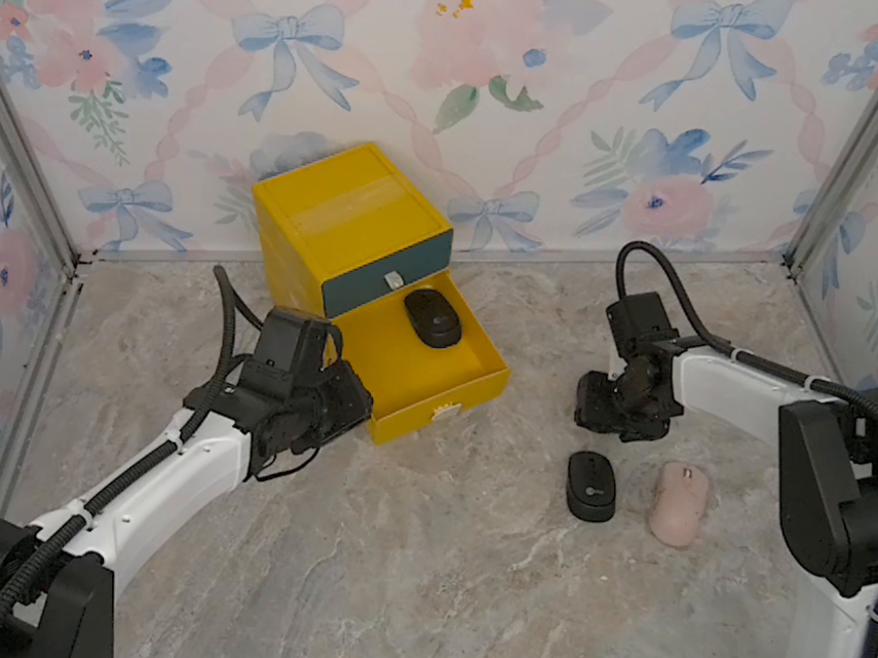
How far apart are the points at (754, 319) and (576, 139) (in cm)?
38.8
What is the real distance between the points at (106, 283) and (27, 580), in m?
0.854
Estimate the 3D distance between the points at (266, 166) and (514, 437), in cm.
53.5
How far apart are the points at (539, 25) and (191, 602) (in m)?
0.827
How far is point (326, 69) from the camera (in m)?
1.028
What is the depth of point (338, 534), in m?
0.941
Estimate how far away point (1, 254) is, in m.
1.078
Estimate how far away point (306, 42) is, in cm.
99.9
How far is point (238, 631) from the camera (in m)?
0.866
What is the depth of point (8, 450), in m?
1.066
